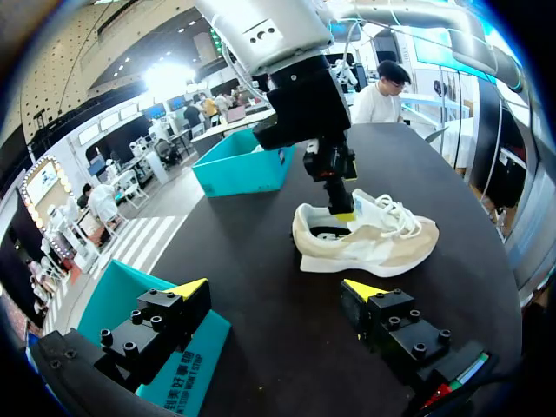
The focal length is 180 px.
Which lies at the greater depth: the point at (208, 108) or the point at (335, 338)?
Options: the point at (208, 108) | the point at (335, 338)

the point at (208, 108)

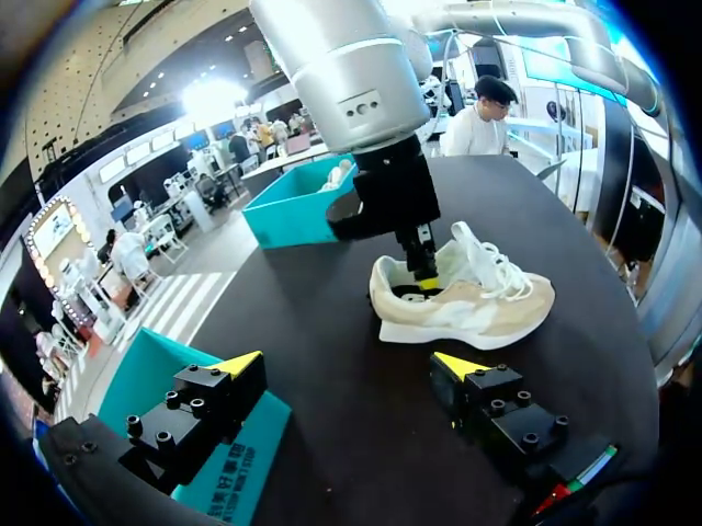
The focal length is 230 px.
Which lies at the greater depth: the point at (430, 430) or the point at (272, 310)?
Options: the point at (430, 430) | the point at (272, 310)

the point at (272, 310)

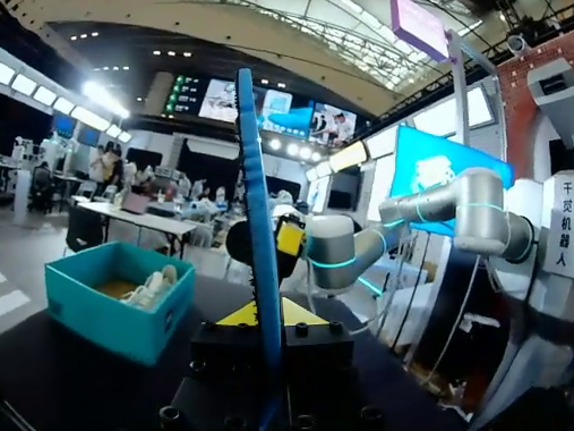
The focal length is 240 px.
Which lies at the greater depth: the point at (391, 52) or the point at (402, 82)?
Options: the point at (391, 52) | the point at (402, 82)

the point at (402, 82)

